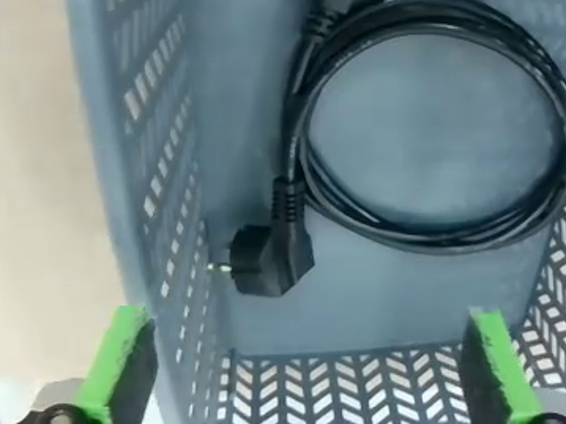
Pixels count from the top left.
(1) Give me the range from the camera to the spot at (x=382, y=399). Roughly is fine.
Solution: 335 millimeters
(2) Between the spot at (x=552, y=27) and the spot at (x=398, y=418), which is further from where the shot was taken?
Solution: the spot at (x=398, y=418)
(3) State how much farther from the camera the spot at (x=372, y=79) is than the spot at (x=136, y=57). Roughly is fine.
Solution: 104 millimeters
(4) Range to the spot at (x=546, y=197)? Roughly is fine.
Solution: 289 millimeters
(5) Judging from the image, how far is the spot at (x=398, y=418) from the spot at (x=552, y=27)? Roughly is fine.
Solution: 235 millimeters
